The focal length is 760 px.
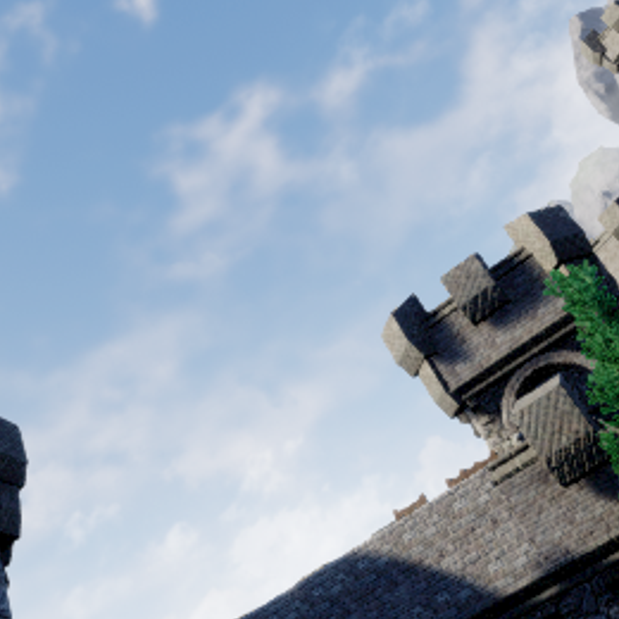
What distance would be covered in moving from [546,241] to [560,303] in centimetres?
187

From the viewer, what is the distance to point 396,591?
19646mm

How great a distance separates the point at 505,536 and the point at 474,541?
74 centimetres

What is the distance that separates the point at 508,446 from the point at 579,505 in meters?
5.70

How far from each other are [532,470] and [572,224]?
866 centimetres

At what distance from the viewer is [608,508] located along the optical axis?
17.9 metres

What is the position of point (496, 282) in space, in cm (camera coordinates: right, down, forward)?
(562, -103, 2428)

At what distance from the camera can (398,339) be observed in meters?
25.5

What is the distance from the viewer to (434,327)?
25.3 m

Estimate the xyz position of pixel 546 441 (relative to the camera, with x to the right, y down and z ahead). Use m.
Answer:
(5.16, 2.79, 18.10)

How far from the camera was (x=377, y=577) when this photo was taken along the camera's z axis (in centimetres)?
1996

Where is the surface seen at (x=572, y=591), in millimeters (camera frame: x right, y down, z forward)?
(5641, 6033, 18276)

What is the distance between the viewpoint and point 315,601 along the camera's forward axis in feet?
67.7

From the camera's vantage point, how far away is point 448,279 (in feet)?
81.5

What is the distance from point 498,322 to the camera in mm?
24273

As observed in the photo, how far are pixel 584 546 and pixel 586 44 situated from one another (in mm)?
45670
